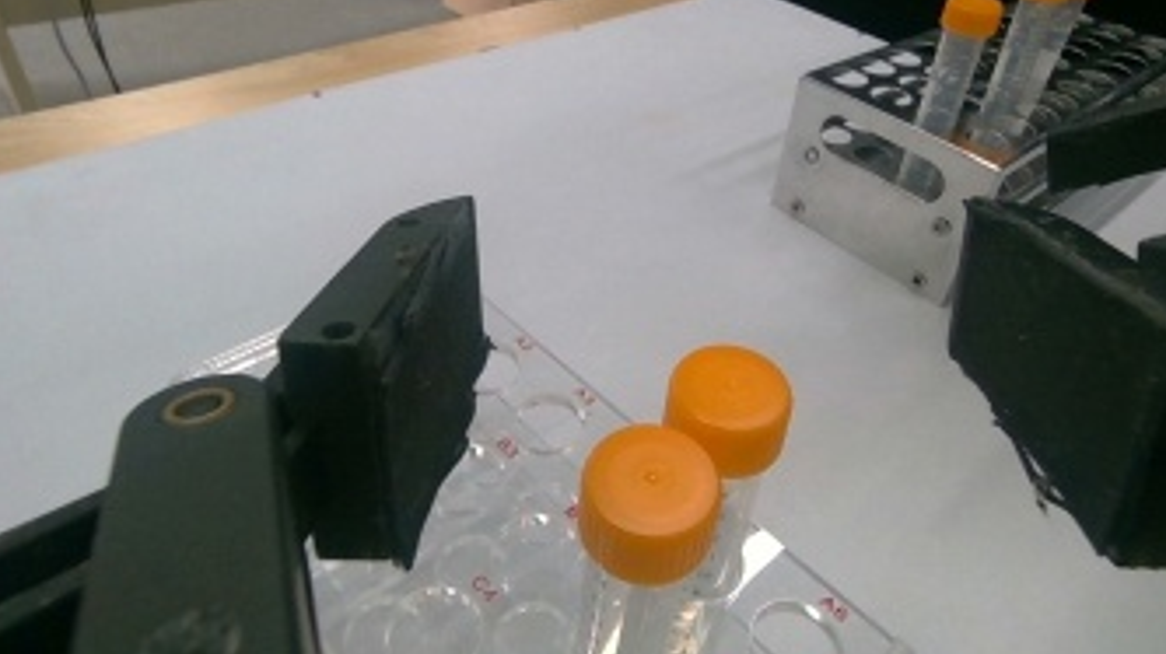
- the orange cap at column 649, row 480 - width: 2.0 cm
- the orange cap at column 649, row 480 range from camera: 10.9 cm
